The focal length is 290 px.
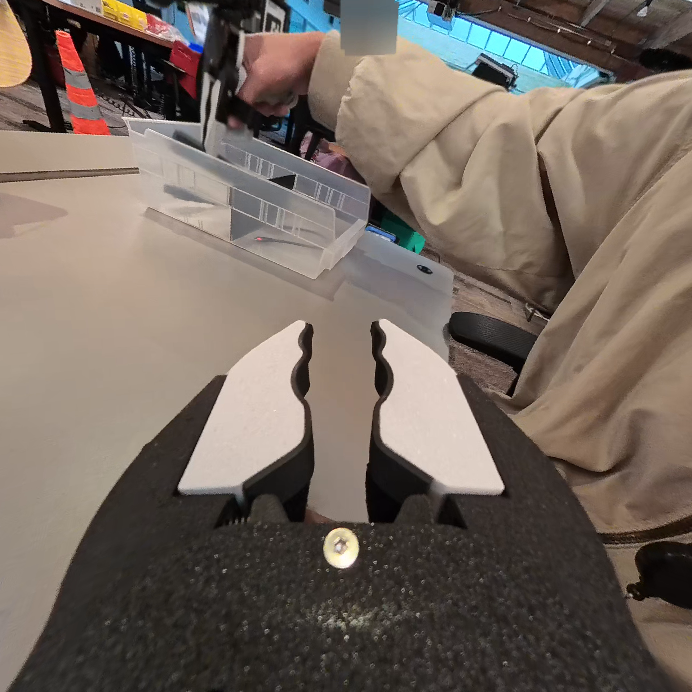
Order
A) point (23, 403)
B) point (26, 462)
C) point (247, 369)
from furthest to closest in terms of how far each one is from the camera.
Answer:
point (23, 403)
point (26, 462)
point (247, 369)

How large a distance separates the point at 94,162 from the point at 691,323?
76.3cm

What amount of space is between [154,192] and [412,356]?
46.3 centimetres

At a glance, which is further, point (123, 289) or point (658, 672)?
point (123, 289)

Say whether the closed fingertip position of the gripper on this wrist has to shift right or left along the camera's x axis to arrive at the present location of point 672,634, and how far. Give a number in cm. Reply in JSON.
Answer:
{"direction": "right", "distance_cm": 18.2}

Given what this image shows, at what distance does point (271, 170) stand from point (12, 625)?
0.591m

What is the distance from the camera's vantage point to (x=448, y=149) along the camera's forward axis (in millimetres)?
333

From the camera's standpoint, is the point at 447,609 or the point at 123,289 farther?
the point at 123,289

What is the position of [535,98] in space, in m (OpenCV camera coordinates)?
(0.201, -0.263, 0.309)

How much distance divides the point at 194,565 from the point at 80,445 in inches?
7.25

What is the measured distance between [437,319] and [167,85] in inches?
125.64

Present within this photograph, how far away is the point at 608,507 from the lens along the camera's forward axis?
223 mm

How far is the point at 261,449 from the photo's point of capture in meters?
0.070

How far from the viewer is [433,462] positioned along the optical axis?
0.067m

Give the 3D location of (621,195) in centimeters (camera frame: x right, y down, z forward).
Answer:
(26.1, -14.3, 27.5)

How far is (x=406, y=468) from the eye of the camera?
0.216 feet

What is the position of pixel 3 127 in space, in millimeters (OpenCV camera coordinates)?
(-2362, -1510, 2002)

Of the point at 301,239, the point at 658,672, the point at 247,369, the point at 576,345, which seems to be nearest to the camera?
the point at 658,672

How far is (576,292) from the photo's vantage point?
300 mm

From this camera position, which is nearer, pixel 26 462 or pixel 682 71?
pixel 26 462

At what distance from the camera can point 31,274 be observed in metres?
0.257

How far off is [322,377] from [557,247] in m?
0.307

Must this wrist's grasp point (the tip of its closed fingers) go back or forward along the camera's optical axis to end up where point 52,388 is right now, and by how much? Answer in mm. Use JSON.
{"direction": "forward", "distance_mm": 48}

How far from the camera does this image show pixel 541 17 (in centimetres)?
473.4

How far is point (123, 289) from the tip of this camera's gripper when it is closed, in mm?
255

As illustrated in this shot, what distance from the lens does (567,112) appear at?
0.947 feet

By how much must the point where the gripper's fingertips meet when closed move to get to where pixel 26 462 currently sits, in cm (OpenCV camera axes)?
(-17.3, 7.3, 1.5)
